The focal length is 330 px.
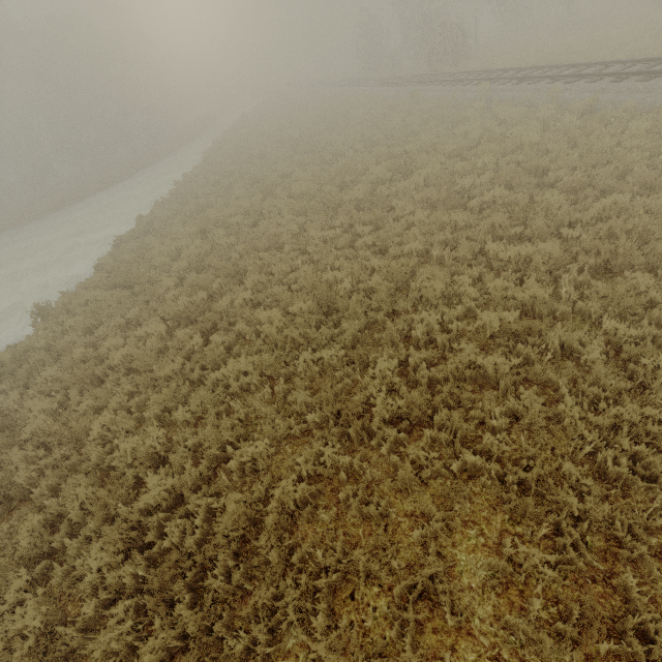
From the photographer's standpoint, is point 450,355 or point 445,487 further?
point 450,355

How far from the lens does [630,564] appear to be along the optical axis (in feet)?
11.6

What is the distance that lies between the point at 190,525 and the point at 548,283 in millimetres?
7839

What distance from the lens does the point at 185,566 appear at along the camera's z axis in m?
4.29

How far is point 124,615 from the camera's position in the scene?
4328mm

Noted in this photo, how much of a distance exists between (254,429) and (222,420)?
2.00 feet

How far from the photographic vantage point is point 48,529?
5645 mm

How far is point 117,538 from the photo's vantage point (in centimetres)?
472

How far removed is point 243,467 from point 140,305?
7.30 meters

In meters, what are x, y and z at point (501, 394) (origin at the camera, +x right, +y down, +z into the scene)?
(2.69, 1.01, 5.23)

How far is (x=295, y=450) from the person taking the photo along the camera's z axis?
18.5ft

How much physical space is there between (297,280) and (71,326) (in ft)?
27.2

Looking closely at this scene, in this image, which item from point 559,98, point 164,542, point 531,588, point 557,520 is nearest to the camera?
point 531,588

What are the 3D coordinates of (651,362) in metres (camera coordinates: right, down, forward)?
(4.38, 0.43, 4.52)

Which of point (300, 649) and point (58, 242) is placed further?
point (58, 242)

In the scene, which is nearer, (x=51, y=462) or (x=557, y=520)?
(x=557, y=520)

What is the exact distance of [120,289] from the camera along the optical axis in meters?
11.5

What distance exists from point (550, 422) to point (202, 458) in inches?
222

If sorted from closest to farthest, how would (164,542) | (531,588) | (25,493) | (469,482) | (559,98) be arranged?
1. (531,588)
2. (469,482)
3. (164,542)
4. (25,493)
5. (559,98)

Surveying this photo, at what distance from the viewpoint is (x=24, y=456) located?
6.89 meters

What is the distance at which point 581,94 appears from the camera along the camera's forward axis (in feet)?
43.0
